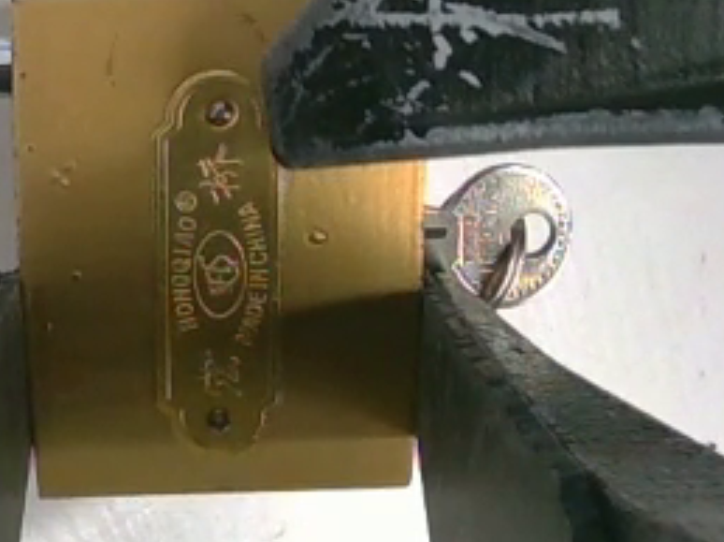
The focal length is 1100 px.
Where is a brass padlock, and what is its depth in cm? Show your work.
Pixel: (223, 301)
Opposite edges: (21, 246), (420, 234)
Span in pixels = √((420 − 21)² + (246 − 234)²) = 399 px
Real span ≈ 4.9 cm
Distance from the camera = focal length × real span / span in pixels = 1100 × 4.9 / 399 = 13.5 cm
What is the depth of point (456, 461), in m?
0.120
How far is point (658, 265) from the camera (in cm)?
21.8
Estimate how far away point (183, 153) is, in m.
0.134
